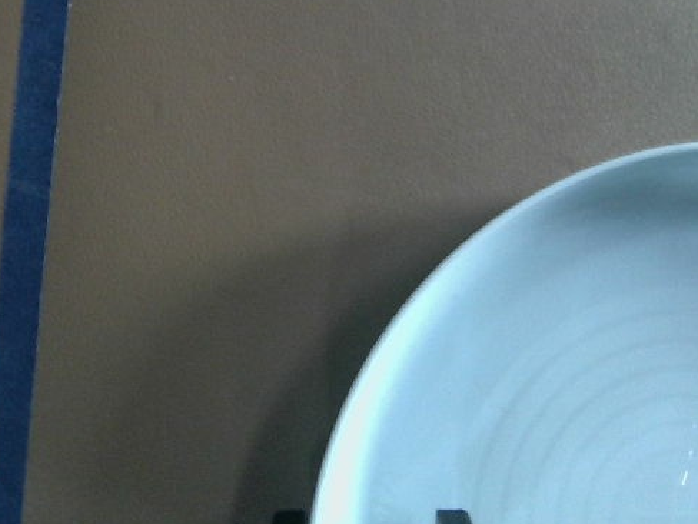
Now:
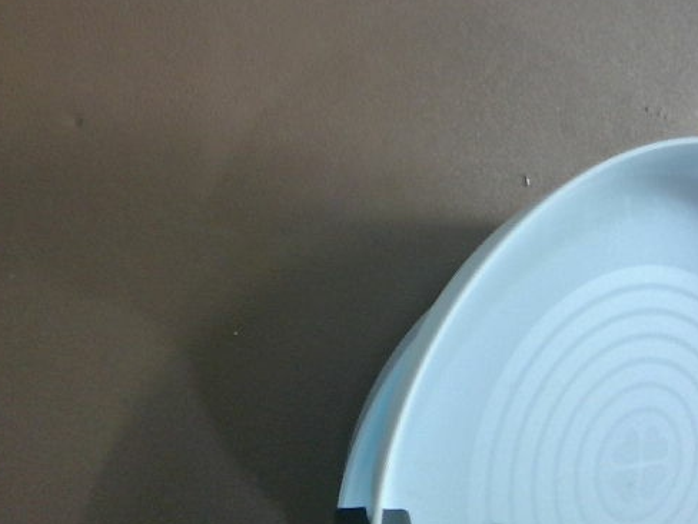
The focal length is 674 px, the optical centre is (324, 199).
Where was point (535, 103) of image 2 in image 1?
out of view
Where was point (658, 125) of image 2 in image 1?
out of view
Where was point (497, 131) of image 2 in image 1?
out of view
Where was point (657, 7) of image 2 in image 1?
out of view
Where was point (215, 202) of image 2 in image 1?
out of view
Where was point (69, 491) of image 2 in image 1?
out of view
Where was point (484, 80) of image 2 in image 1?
out of view
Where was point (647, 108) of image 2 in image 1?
out of view
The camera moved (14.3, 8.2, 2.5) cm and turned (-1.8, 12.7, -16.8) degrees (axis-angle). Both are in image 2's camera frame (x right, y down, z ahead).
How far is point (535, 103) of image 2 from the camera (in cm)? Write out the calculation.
Same point in image 1: out of view, so can't triangulate
Depth by eye ≈ 21.6 cm
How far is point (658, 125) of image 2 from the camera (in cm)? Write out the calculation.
Same point in image 1: out of view, so can't triangulate
Depth by eye ≈ 23.1 cm
